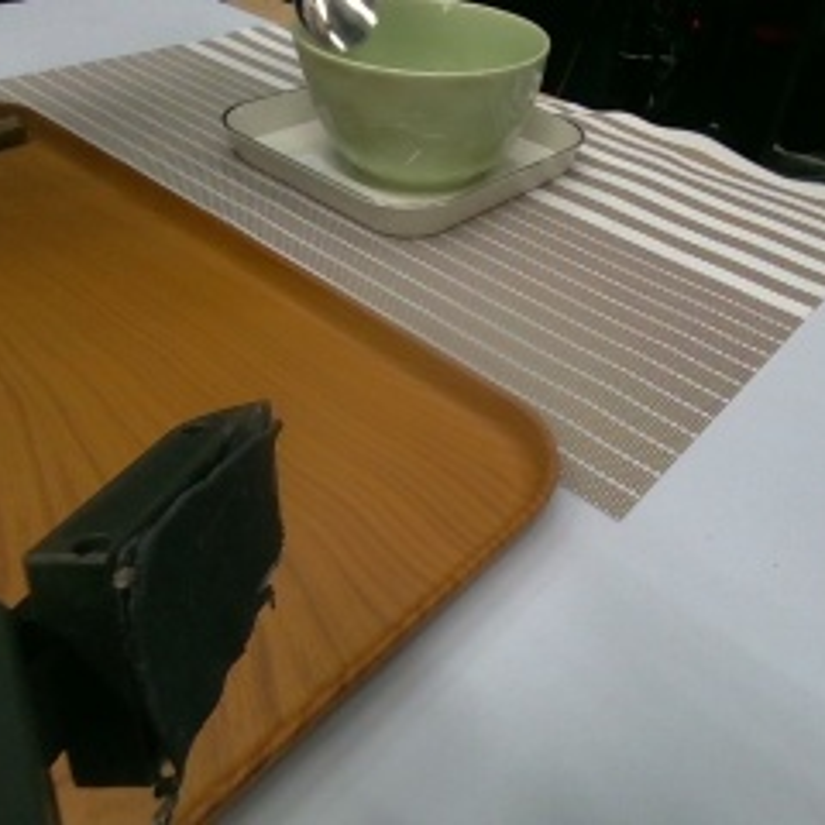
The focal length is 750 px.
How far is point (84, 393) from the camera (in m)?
0.242
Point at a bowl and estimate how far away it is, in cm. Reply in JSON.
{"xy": [421, 94], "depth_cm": 30.9}
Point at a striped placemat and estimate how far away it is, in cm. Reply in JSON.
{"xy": [620, 293], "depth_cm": 31.6}
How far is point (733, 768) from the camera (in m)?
0.171
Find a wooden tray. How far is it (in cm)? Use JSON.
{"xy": [22, 314], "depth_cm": 26.9}
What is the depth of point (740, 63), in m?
1.628
